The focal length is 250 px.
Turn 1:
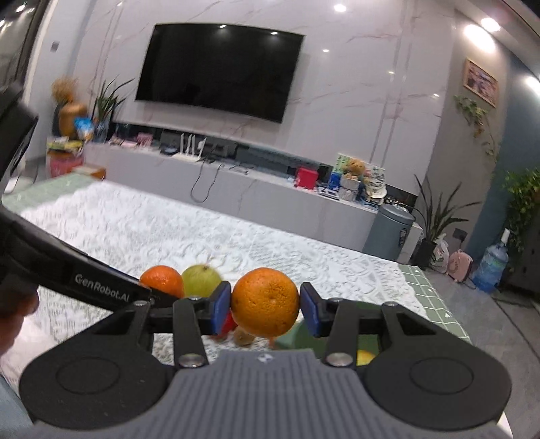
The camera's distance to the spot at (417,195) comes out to 1.76 metres.
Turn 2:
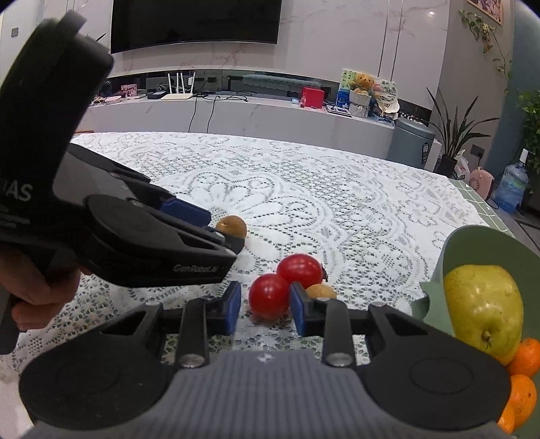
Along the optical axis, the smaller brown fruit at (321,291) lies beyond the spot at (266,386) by 0.12 metres.
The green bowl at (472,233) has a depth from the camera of 0.14 metres.
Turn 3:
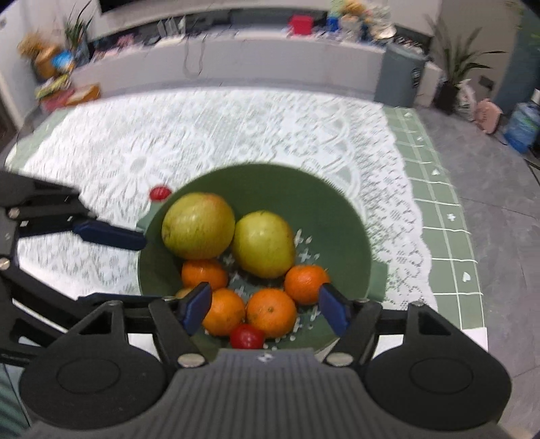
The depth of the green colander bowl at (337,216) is 0.24 metres.
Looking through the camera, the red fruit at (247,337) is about 0.19 metres away.
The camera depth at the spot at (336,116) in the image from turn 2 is 1.34 metres.
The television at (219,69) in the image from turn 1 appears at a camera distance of 1.54 metres.
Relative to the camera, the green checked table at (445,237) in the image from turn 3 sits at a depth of 0.29 metres.
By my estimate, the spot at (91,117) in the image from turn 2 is 1.42 metres from the camera.
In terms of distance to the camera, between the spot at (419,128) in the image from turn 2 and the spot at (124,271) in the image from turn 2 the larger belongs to the spot at (419,128) in the image from turn 2.
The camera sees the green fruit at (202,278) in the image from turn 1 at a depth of 0.28 metres.
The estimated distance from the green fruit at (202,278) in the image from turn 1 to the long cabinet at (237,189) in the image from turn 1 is 1.42 metres.
